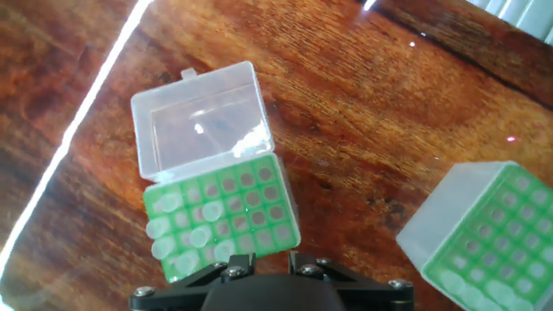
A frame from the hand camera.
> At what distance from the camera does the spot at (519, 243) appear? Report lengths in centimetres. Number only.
32.9
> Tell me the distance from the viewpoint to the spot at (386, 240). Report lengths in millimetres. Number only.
466
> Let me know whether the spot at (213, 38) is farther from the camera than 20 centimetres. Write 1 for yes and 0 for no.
1
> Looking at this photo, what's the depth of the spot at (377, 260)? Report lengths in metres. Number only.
0.467
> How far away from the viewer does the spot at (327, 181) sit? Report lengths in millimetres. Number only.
472
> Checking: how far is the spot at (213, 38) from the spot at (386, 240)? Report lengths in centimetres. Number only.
32.2
